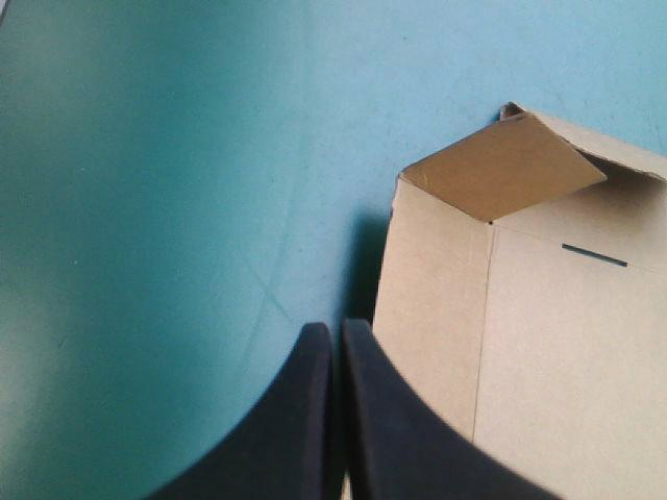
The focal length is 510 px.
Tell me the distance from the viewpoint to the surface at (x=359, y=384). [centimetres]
8.8 centimetres

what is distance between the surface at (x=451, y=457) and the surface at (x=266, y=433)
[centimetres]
2.6 centimetres

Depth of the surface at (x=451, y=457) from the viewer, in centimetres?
6.6 centimetres

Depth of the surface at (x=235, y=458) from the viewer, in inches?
2.6 inches

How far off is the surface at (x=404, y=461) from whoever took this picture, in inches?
2.6 inches

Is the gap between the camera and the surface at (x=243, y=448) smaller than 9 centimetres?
Yes

